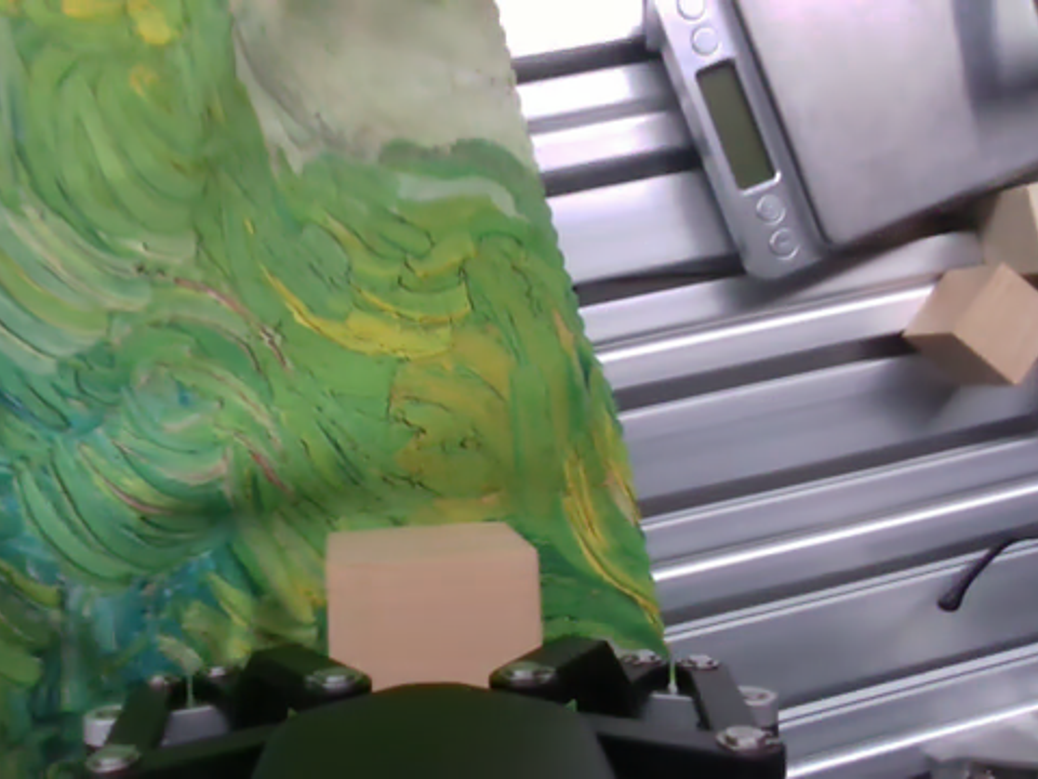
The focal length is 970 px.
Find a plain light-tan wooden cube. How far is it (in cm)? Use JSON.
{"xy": [433, 596], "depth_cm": 27.5}
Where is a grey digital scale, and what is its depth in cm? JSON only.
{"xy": [870, 107], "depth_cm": 32.4}
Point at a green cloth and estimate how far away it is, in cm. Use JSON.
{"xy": [165, 323], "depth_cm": 31.8}
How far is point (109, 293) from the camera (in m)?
0.316
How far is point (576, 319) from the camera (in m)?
0.332
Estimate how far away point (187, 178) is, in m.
0.318
